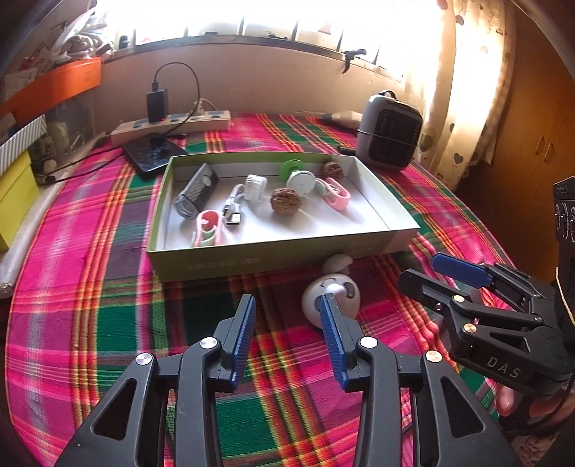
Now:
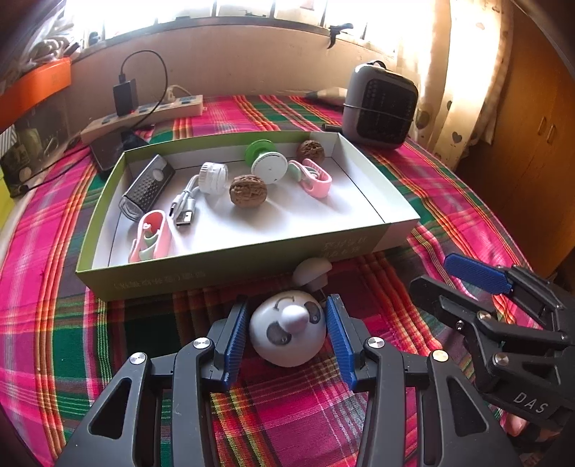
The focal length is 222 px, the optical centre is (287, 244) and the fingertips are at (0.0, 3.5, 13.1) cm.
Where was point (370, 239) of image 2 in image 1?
[381, 242]
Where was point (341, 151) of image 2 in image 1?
[357, 172]
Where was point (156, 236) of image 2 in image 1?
[213, 231]
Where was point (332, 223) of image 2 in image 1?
[352, 229]
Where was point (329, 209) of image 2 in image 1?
[348, 220]
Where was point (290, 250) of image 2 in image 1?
[321, 247]
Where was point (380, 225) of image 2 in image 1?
[388, 231]
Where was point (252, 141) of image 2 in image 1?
[286, 160]
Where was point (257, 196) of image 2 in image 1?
[293, 205]
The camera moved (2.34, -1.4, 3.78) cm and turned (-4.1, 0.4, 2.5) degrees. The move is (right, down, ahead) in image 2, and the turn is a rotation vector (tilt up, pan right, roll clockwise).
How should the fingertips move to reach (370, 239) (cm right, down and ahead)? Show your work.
Match in image 1: (381, 242)
Lens distortion: small
With the camera's turn undone = (381, 242) rotated by (4.1, -0.4, -2.5) degrees = (379, 222)
Parallax in y = 222 − 239 = -17 px
Pixels from centre = 222 − 244 = -22 px
Depth = (focal length × move down − pixels from centre × move ahead) ÷ parallax = (222 × (-1.4) − (-22) × 3.78) ÷ (-17) = (-310.8 − (-83.16)) ÷ (-17) = -227.64 ÷ (-17) = 13.4 cm
Right of the camera ≈ 5.2 cm
Down from the camera ≈ -0.3 cm
Offset = (right, down, depth) − fingertips = (5.2, -0.3, 13.4) − (0.0, 3.5, 13.1) = (5.2, -3.8, 0.3) cm
Is that point where the fingertips would close? no
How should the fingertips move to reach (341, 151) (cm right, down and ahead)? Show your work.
Match in image 1: (357, 172)
Lens distortion: small
With the camera's turn undone = (357, 172) rotated by (4.1, -0.4, -2.5) degrees = (354, 151)
Parallax in x = 354 − 341 = 13 px
Pixels from centre = 354 − 287 = 67 px
Depth = (focal length × move right − pixels from centre × move ahead) ÷ parallax = (222 × 2.34 − 67 × 3.78) ÷ 13 = (519.48 − 253.26) ÷ 13 = 266.22 ÷ 13 = 20.5 cm
Right of the camera ≈ 5.5 cm
Down from the camera ≈ -9.4 cm
Offset = (right, down, depth) − fingertips = (5.5, -9.4, 20.5) − (0.0, 3.5, 13.1) = (5.5, -12.9, 7.4) cm
Is that point where the fingertips would close? no
